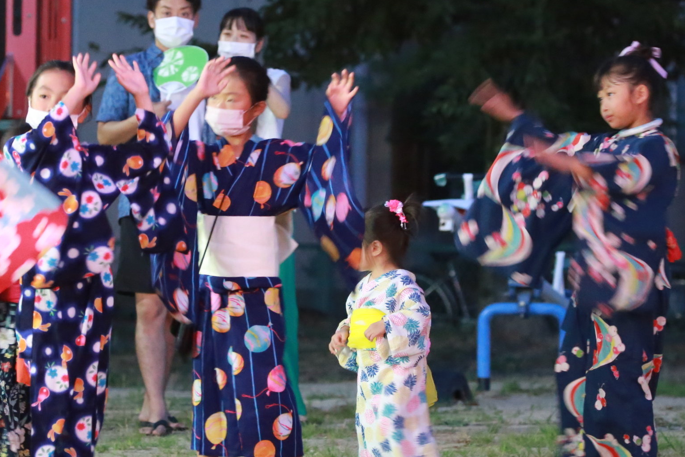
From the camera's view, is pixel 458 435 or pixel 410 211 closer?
pixel 410 211

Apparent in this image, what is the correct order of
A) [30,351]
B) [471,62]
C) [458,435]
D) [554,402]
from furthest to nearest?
[471,62] > [554,402] > [458,435] > [30,351]

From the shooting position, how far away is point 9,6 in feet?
63.0

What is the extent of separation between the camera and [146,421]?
13.6 meters

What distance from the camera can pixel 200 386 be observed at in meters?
9.53

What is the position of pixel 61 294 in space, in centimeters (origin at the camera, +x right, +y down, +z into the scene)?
(-93, 22, 918)

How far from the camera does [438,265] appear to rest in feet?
100

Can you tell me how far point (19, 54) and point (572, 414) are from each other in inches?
369

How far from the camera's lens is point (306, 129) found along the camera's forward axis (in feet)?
105

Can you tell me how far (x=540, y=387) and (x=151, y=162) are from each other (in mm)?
9683

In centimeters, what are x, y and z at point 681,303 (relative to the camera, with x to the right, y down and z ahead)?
(354, 79, 2917)

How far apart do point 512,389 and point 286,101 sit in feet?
21.5

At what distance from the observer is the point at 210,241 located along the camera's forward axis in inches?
379

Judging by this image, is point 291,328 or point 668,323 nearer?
point 291,328

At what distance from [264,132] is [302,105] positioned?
20.1m

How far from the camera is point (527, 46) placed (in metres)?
21.4

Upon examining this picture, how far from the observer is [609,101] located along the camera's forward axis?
33.8 ft

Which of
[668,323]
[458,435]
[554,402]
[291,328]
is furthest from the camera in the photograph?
[668,323]

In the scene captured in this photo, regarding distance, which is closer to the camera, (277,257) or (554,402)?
(277,257)

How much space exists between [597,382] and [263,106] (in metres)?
1.56

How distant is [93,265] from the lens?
30.2ft

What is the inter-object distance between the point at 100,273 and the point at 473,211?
195 centimetres

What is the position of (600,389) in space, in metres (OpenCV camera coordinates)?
(0.92, 0.58, 9.97)
